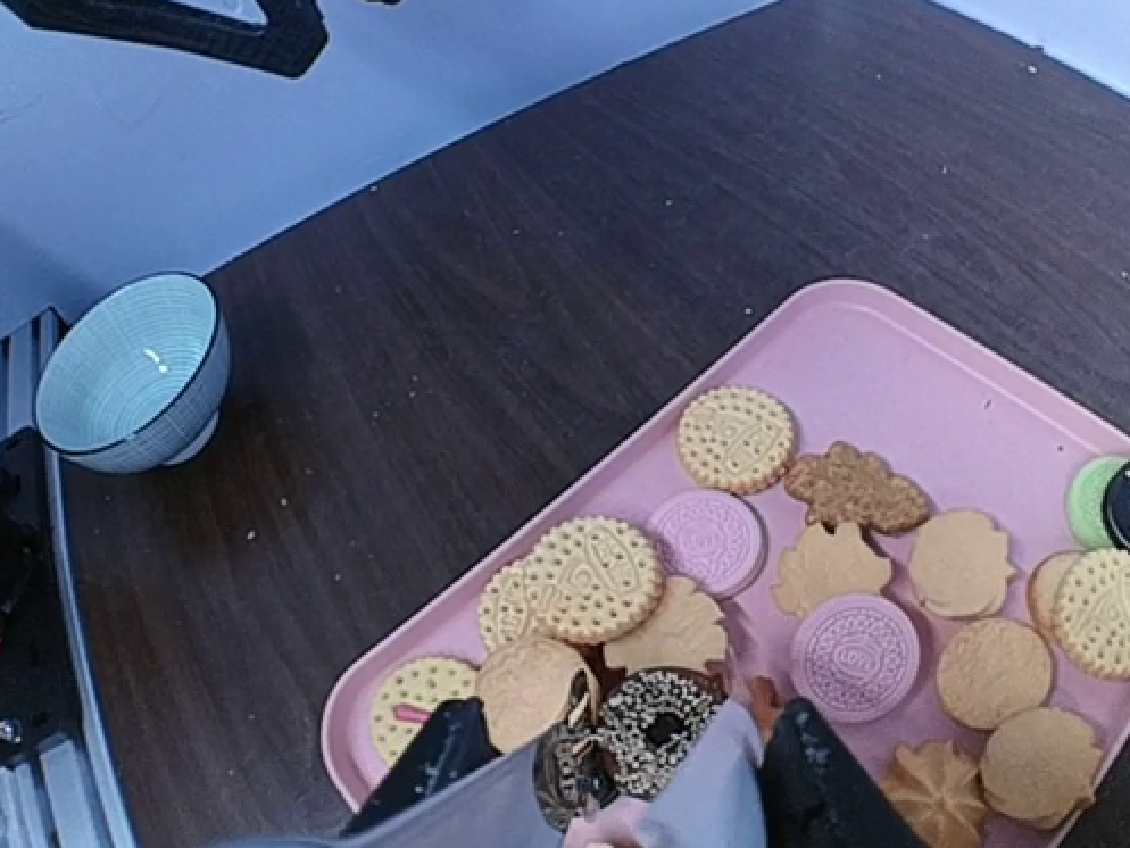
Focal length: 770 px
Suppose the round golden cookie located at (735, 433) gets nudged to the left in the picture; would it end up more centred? yes
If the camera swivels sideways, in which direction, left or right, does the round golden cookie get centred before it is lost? right
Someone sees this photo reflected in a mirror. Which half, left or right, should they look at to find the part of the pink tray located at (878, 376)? left
